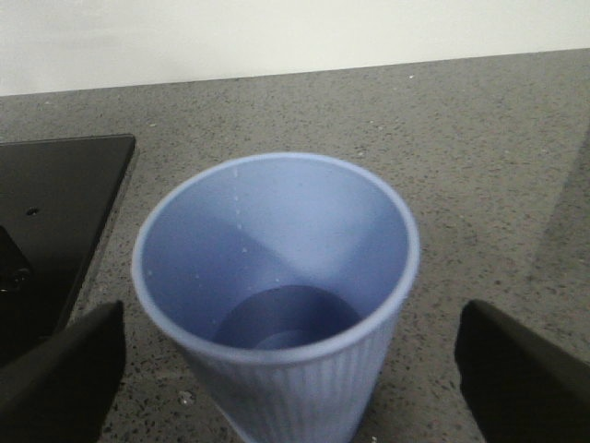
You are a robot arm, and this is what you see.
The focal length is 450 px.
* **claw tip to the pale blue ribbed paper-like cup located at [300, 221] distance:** 2.6 inches
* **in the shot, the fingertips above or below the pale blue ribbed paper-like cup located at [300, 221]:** below
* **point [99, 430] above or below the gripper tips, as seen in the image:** below
